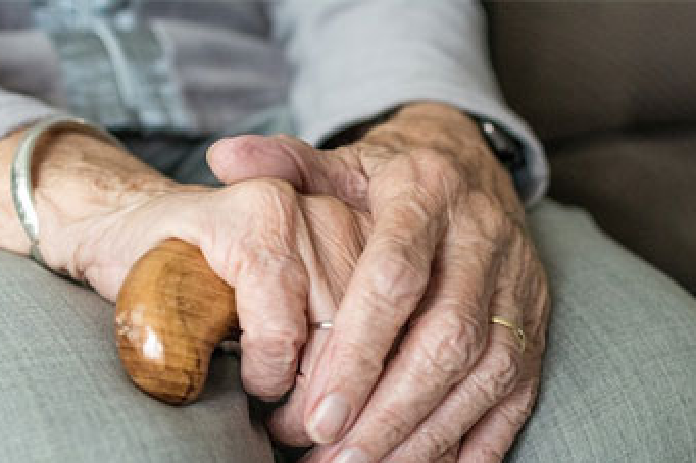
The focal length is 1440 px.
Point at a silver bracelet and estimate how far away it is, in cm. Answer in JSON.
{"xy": [27, 170], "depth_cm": 53.1}
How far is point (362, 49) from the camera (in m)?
0.684
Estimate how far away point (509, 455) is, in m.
0.525
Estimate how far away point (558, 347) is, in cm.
54.2
